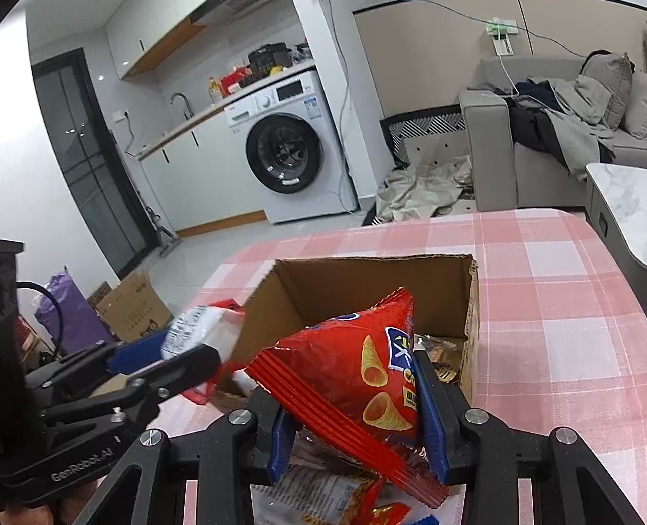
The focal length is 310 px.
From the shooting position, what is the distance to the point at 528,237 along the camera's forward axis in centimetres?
35.7

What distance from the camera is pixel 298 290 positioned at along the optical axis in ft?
1.03

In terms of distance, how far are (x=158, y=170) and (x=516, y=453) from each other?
3.06m

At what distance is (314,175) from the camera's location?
190.4 cm

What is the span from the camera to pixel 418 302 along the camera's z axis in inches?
10.12

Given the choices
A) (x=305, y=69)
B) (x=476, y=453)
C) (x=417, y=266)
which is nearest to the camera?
(x=476, y=453)

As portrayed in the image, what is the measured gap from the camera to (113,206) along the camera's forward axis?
2.19 meters

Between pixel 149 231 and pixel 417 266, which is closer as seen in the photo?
pixel 417 266

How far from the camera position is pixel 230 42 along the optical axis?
7.134 ft

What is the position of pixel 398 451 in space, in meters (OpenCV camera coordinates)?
(0.023, 0.060, 0.082)

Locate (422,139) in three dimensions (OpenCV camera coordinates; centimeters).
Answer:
(75.3, -98.4, 219.3)

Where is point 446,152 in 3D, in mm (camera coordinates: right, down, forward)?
(938, -881, 2172)

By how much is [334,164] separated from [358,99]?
0.46 meters

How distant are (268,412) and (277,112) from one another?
78.19 inches

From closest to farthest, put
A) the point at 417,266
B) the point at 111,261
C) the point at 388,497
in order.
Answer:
the point at 388,497 < the point at 417,266 < the point at 111,261

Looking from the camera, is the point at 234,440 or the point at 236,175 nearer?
the point at 234,440

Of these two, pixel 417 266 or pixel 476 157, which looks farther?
pixel 476 157

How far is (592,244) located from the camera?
0.29 metres

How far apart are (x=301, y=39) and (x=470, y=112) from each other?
1.62 metres

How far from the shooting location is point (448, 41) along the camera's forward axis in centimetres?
170.5

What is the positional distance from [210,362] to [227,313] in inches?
1.52

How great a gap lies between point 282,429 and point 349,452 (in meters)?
0.02

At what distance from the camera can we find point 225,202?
2.41 m
